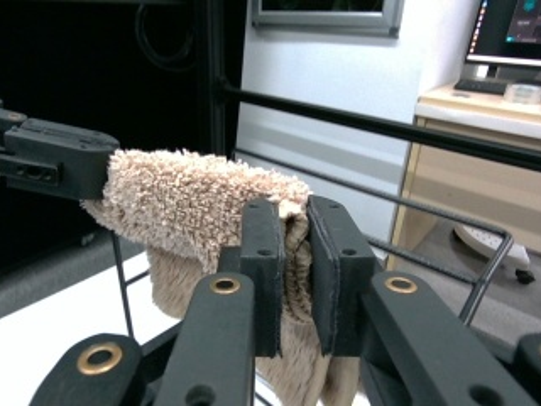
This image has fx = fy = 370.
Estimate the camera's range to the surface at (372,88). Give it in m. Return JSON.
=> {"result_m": 1.31}
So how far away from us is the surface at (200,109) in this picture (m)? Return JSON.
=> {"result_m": 1.46}
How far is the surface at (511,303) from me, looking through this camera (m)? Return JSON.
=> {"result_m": 1.41}
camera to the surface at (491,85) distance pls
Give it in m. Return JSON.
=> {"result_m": 1.29}
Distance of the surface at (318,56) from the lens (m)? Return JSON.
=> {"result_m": 1.40}
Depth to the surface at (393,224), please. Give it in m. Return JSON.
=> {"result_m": 1.45}
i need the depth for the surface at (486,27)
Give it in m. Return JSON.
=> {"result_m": 1.38}
